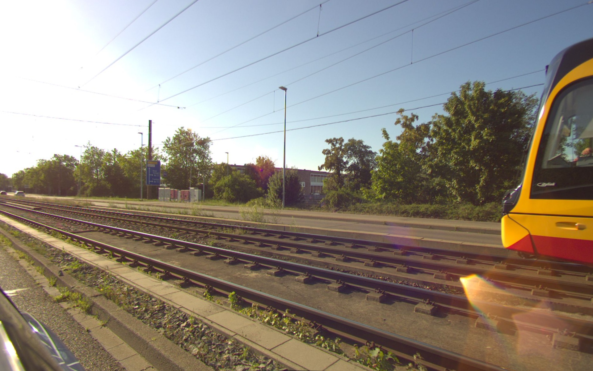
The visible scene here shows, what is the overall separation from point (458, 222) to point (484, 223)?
104cm

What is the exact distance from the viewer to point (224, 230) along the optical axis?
12063mm

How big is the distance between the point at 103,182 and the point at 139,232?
73922 mm

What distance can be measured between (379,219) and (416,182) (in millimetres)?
3903

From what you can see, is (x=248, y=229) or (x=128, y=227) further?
(x=128, y=227)

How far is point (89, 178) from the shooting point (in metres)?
76.3

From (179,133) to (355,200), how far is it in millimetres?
47932

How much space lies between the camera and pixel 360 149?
146 ft

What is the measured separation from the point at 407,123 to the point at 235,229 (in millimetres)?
22404

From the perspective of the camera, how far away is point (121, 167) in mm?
64946

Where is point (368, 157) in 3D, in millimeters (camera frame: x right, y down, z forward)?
(10600, -3699, 42835)

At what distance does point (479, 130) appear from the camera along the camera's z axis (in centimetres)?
1401

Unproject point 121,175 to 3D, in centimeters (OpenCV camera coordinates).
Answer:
(-4036, -199, 7285)

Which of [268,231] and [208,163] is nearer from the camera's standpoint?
[268,231]

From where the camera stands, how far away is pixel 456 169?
1502cm

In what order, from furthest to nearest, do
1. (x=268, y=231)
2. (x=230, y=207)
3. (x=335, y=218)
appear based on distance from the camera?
(x=230, y=207) > (x=335, y=218) > (x=268, y=231)

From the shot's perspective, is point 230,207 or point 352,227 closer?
point 352,227

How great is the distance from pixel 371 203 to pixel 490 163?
21.3ft

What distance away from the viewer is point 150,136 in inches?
1714

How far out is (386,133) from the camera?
18.1 m

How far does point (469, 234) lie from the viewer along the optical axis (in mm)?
11405

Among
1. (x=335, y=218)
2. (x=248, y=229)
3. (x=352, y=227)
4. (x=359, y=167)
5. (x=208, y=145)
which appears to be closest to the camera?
(x=248, y=229)

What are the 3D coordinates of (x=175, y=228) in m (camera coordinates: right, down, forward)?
(-4.45, 1.65, 11.77)
